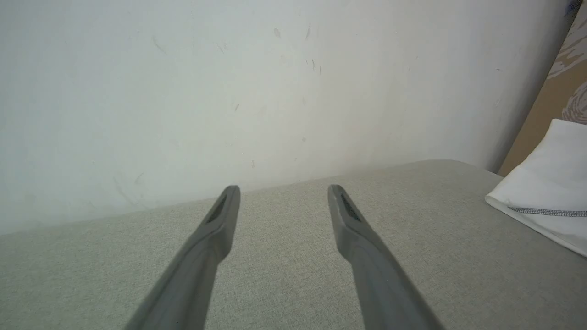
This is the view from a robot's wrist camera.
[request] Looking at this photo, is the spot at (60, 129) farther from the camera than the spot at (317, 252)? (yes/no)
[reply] yes
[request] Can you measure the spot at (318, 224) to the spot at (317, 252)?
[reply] ~4.8 centimetres
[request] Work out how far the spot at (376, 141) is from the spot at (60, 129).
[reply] ~66.6 centimetres
